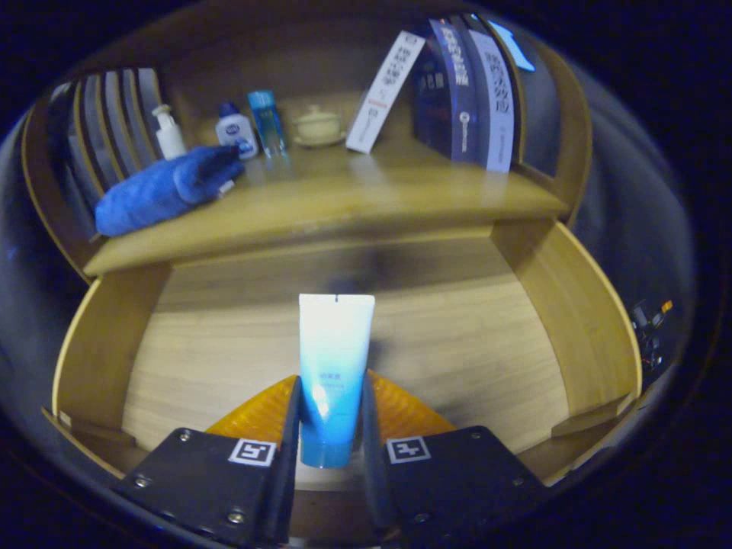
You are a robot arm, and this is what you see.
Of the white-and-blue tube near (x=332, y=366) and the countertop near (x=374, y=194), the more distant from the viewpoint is the countertop.
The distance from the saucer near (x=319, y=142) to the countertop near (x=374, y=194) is 20.4 centimetres.
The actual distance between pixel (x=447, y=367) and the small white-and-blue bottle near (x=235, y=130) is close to 47.9 centimetres.
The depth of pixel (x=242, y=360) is 21.1 centimetres.
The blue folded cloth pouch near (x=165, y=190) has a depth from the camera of 16.8 centimetres.
